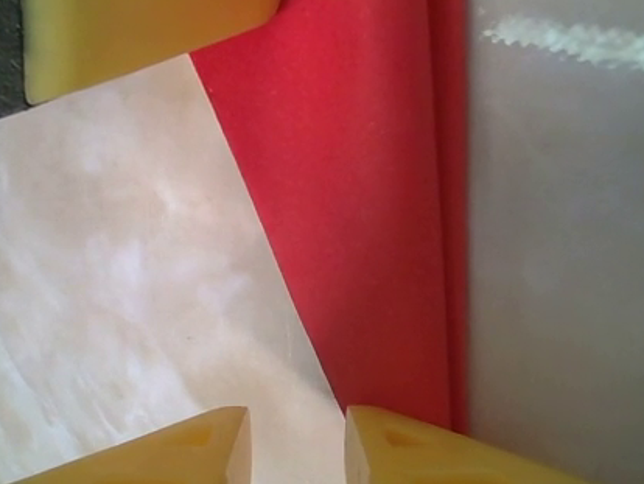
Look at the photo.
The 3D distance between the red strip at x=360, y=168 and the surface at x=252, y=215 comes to 0.026 m.
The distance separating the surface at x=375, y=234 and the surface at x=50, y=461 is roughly 0.144 m.
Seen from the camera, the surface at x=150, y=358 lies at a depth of 0.134 m.
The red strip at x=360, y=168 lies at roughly 0.085 m from the camera.
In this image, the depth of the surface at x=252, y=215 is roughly 0.104 m.
